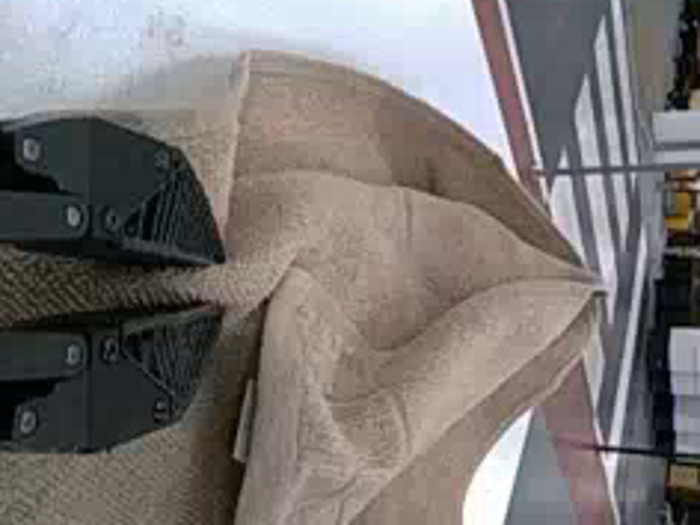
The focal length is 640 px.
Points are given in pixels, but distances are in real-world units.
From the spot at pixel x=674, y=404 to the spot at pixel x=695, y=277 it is 197cm.
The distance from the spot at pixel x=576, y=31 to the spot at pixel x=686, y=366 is 492cm.
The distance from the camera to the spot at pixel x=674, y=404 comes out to 748cm.
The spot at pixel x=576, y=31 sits 437cm from the camera.
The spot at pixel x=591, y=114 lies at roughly 471cm from the camera.
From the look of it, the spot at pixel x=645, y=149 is 688cm from the camera.
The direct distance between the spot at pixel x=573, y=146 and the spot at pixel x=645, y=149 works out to 324cm.
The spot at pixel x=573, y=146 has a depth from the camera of 423cm.
